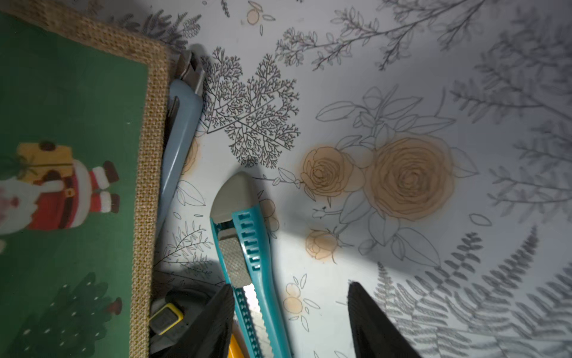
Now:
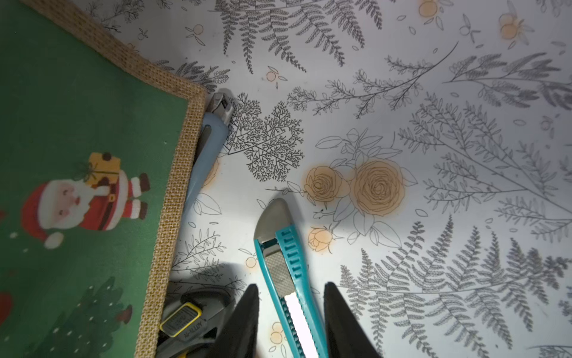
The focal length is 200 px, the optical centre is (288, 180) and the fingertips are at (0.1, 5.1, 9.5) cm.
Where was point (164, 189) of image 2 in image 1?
[134, 179]
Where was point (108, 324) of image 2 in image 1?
[97, 316]
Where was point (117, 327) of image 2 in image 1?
[109, 318]
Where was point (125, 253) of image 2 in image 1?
[103, 248]
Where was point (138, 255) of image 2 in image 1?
[118, 250]
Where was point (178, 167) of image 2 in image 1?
[147, 152]
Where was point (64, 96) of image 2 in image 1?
out of view
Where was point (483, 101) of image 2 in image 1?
out of view
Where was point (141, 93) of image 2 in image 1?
[83, 60]
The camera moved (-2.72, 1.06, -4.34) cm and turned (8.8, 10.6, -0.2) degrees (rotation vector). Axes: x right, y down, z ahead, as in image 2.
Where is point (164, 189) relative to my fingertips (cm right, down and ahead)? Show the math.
Match in image 1: (134, 179)
Lens distortion: small
Corrected for the turn = (134, 179) rotated by (-8.8, -10.6, 0.2) degrees = (62, 212)
Disparity in x = 62 - 164 = -102 px
Pixels from centre = 62 - 288 = -226 px
Depth = (focal length * move right - pixels from centre * move ahead) / disparity = (200 * (-2.72) - (-226) * (-4.34)) / (-102) = (-544 - 980.84) / (-102) = -1524.84 / (-102) = 14.9 cm
Right of the camera = (x - centre x) * depth / focal length = (164 - 288) * 14.9 / 200 = -9.2 cm
Down from the camera = (y - centre y) * depth / focal length = (189 - 180) * 14.9 / 200 = 0.7 cm
From the fingertips = (right, down, depth) - fingertips = (-9.2, 0.7, 14.9) - (0.1, 5.1, 9.5) = (-9.3, -4.4, 5.4) cm
Between the fingers? no
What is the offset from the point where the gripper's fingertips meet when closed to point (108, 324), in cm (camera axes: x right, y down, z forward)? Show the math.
Match in image 1: (97, 316)
Lens distortion: small
Corrected for the turn = (97, 316) rotated by (-8.8, -10.6, 0.2) degrees = (-34, 413)
Disparity in x = -34 - 108 = -142 px
Pixels from centre = -34 - 288 = -322 px
Depth = (focal length * move right - pixels from centre * move ahead) / disparity = (200 * (-2.72) - (-322) * (-4.34)) / (-142) = (-544 - 1397.48) / (-142) = -1941.48 / (-142) = 13.7 cm
Right of the camera ≈ -12.4 cm
Down from the camera ≈ 9.2 cm
From the fingertips = (right, down, depth) - fingertips = (-12.4, 9.2, 13.7) - (0.1, 5.1, 9.5) = (-12.5, 4.1, 4.2) cm
Between the fingers? no
